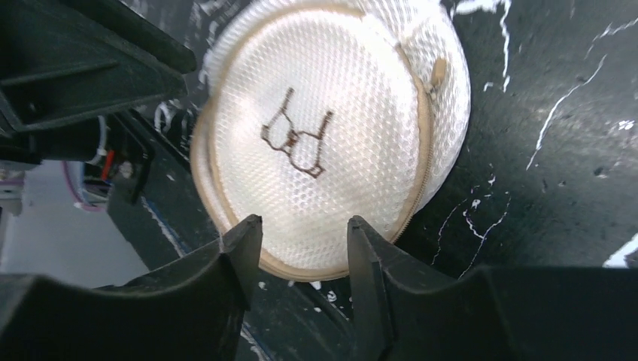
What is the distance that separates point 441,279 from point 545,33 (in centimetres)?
13.7

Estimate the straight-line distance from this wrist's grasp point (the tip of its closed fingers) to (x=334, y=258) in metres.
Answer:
0.045

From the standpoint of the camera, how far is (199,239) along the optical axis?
0.961 ft

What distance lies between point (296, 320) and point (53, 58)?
0.207 meters

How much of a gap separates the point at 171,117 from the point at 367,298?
0.287m

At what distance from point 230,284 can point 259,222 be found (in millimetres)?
49

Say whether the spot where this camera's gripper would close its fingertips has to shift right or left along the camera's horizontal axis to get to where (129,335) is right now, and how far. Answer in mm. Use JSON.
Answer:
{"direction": "left", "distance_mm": 22}

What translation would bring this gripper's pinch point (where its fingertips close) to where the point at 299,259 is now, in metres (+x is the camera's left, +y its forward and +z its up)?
(0.004, 0.048, -0.028)

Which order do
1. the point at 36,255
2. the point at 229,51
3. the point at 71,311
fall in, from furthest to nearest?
1. the point at 36,255
2. the point at 229,51
3. the point at 71,311

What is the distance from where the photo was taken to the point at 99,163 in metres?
0.379

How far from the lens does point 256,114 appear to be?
0.218m

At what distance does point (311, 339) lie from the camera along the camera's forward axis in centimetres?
22.3

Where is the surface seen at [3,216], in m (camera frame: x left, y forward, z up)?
(0.649, 0.662, -0.066)

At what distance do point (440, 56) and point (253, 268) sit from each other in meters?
0.133

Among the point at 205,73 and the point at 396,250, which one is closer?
the point at 396,250

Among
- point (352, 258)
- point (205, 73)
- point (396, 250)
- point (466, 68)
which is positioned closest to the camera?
point (396, 250)

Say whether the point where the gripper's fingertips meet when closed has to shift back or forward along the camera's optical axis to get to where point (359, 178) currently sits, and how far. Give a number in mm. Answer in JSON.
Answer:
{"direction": "forward", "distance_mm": 19}

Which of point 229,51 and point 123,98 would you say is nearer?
point 123,98

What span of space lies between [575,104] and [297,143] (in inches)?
5.31

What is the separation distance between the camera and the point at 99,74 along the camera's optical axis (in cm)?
16.7

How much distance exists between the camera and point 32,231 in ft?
1.824

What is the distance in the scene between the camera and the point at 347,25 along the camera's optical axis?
0.167m

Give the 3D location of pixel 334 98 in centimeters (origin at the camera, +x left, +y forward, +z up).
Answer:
(-0.8, 17.6, 4.6)

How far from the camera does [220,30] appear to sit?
0.272 metres

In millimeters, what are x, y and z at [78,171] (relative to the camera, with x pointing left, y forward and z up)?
(326, 436, 16)

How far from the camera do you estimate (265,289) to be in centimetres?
24.8
